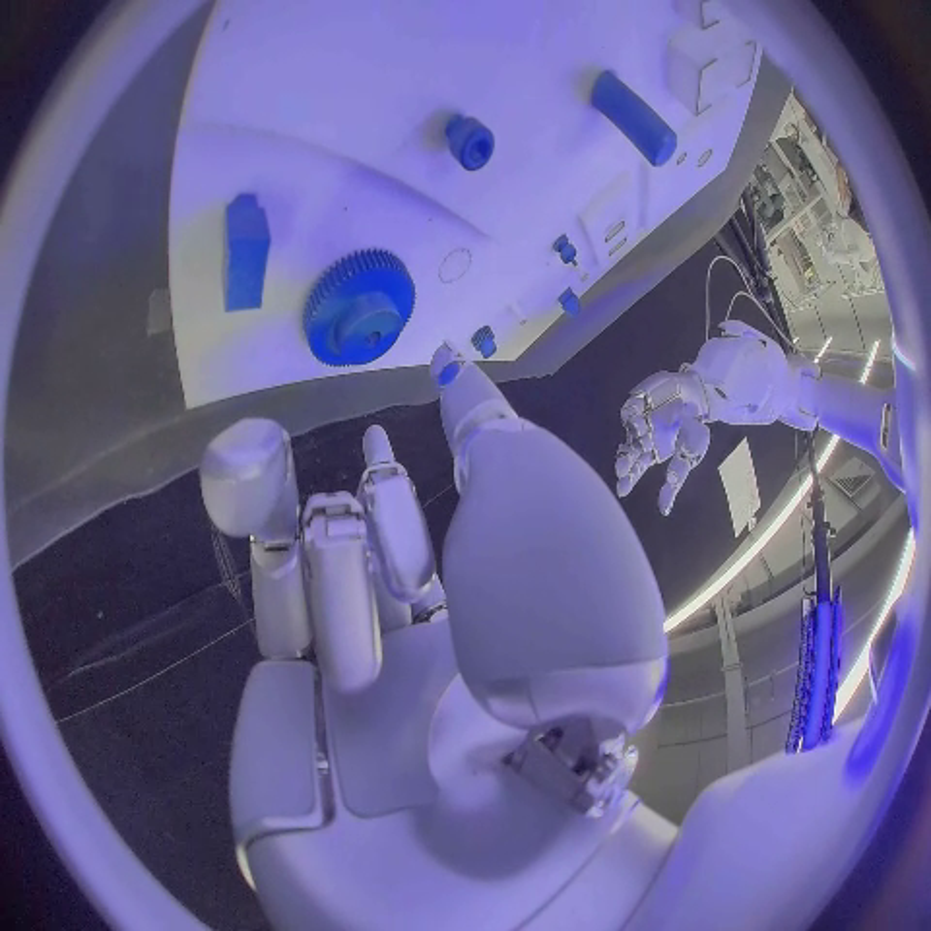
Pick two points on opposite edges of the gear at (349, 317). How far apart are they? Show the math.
True size ≈ 5.6 cm
Edges: (313, 354), (402, 265)
Size in pixels = √((402 − 313)² + (354 − 265)²) = 126 px
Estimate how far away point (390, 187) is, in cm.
8.0
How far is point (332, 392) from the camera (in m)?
0.19
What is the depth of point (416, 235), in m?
0.11
